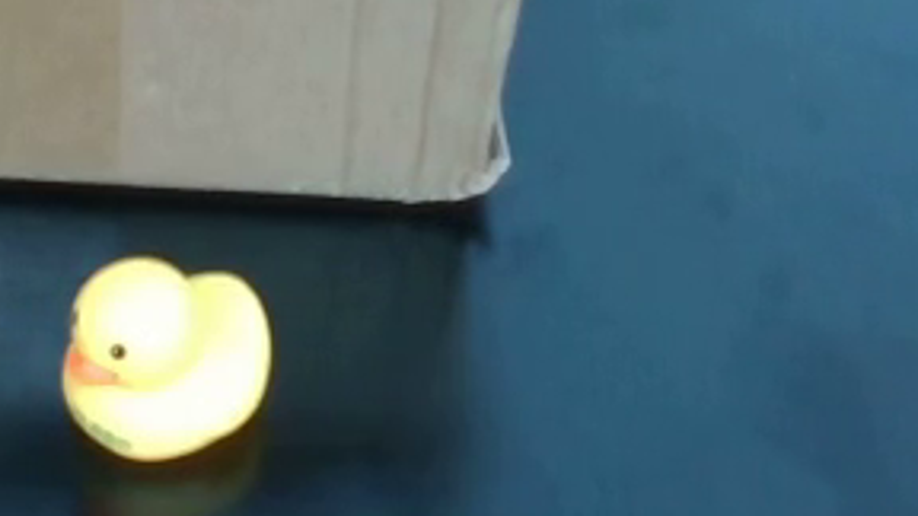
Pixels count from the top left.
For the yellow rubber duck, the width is 2in.
